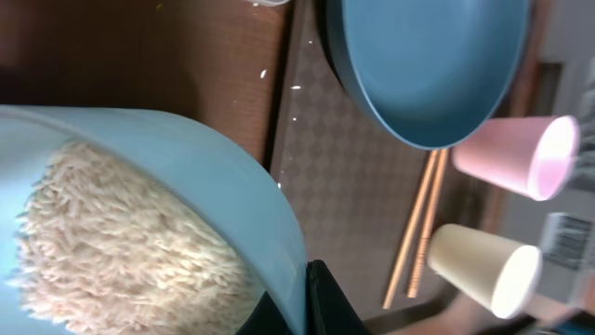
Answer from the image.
Prompt: Is pixel (502, 290) more than 13 cm from where the picture was taken? Yes or no?
Response: Yes

Prompt: What distance separates pixel (477, 18) from the camera?
Response: 27.4 cm

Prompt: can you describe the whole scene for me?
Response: a light blue bowl with what looks like white rice in it is up close on the left, with a dark gripper tip at the bottom edge by its rim. another blue bowl sits near the top right, on or beside a grey mat on a dark brown surface. a pair of wooden chopsticks, a pink cup and a cream cup are on the right.

Prompt: What's the depth to the rice at (122, 243)?
Response: 10.5 cm

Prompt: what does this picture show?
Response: it's a close-up tabletop view of a light blue bowl of what looks like rice, with another blue bowl, chopsticks and two cups nearby.

